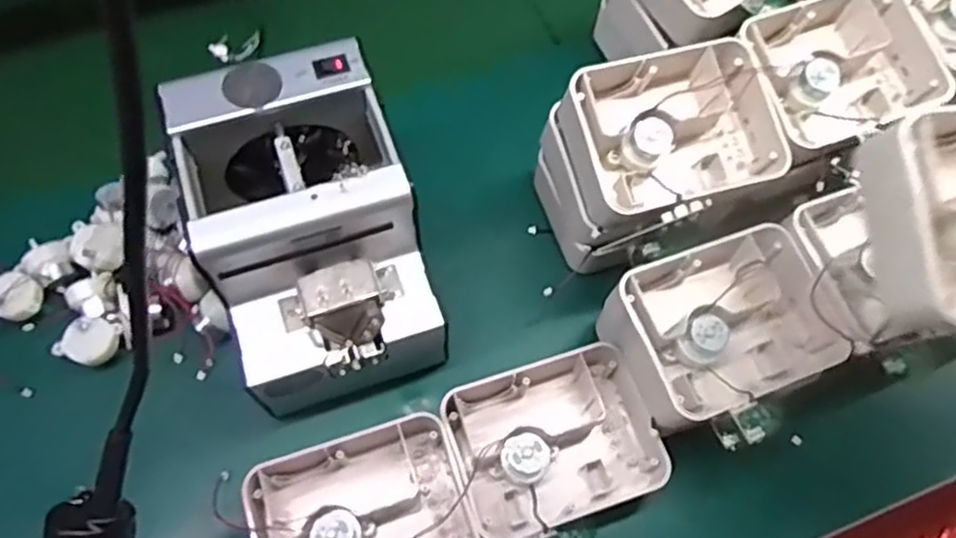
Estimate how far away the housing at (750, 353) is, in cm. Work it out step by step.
Opposite edges: (597, 336), (802, 254)
Real size ~ 14.4 cm
Size in pixels = sqrt((802 - 597)**2 + (336 - 254)**2) = 221 px
Focal length ~ 710 px
Depth = focal length * real size / size in pixels = 710 * 14.4 / 221 = 46.3 cm
